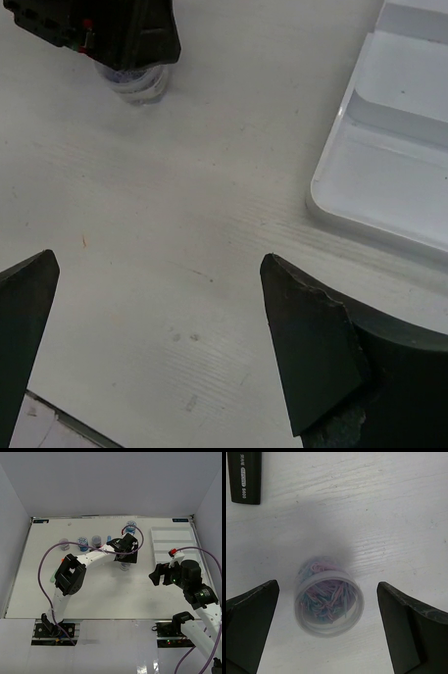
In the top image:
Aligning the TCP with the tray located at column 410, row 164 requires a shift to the right.
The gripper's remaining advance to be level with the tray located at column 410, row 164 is 5.4 in.
